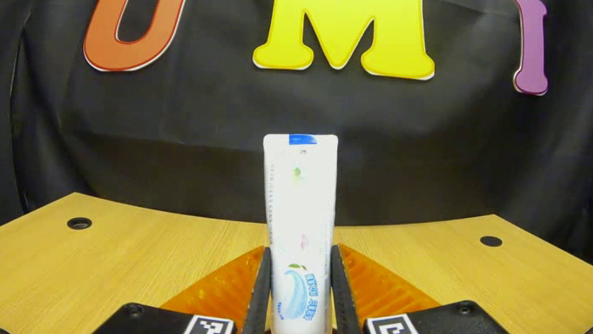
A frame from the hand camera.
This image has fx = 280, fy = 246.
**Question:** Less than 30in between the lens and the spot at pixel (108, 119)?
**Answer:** yep

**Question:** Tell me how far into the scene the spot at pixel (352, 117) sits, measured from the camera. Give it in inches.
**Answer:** 17.5in

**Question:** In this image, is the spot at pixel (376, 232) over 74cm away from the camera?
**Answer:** nope

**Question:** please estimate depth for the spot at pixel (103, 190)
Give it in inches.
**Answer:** 18.9in

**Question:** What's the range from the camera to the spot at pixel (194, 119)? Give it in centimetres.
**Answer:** 44.7cm

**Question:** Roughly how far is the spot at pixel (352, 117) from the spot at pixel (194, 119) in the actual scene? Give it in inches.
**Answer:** 10.9in

